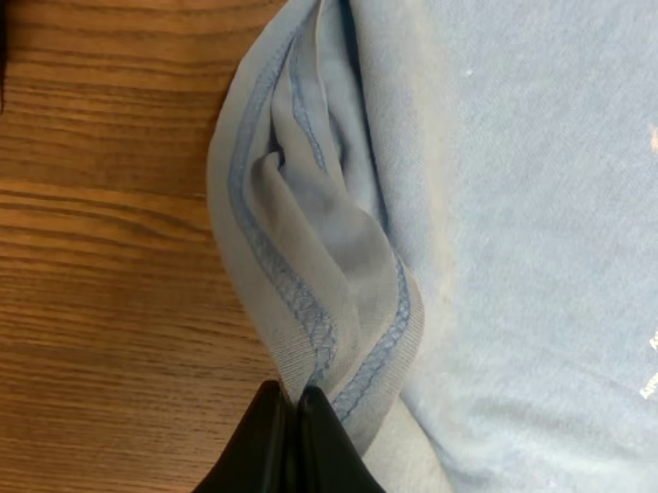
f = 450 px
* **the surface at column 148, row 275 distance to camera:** 0.182 m
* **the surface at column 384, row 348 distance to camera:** 0.172 m
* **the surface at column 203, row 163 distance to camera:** 0.174 m
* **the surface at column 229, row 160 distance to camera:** 0.168 m
